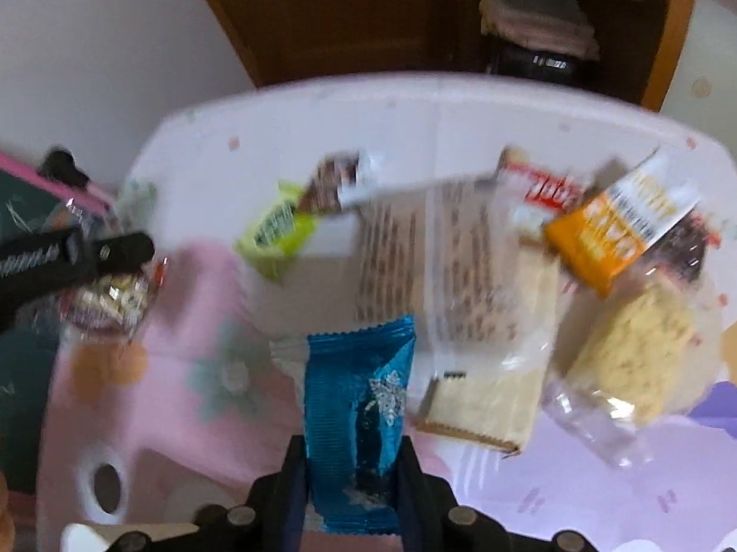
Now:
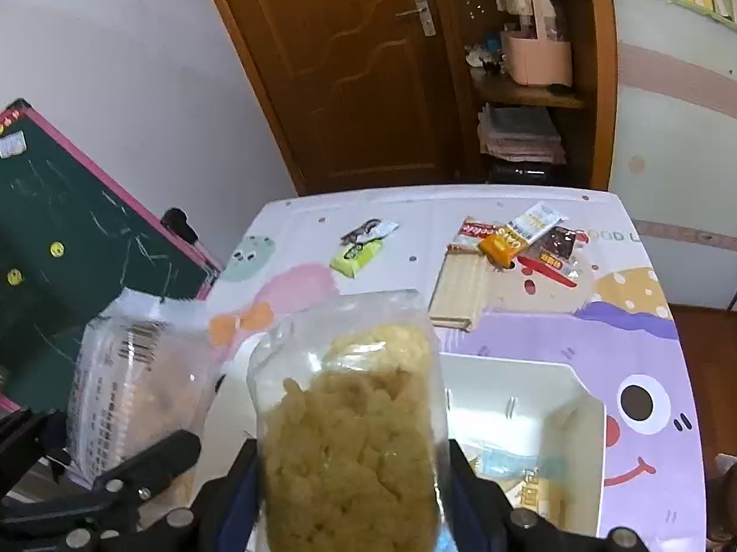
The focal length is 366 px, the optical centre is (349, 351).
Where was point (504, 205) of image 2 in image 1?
[571, 130]
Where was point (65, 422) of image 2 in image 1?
moved
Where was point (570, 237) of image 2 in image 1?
[699, 238]
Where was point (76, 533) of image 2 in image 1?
on the gripper
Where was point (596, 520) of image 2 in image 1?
out of view
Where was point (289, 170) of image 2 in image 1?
[240, 56]
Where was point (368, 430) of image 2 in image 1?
out of view
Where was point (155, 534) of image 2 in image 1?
on the gripper
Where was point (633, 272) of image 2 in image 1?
out of view
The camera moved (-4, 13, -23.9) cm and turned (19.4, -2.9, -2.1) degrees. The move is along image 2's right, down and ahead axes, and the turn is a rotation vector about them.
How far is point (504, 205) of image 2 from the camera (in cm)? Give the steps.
Match in image 1: (571, 130)
Lens distortion: too large to triangulate
Estimated depth ≈ 48.7 cm
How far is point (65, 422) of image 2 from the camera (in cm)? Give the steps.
Match in image 1: it moved, so can't triangulate
Estimated depth ≈ 14.8 cm
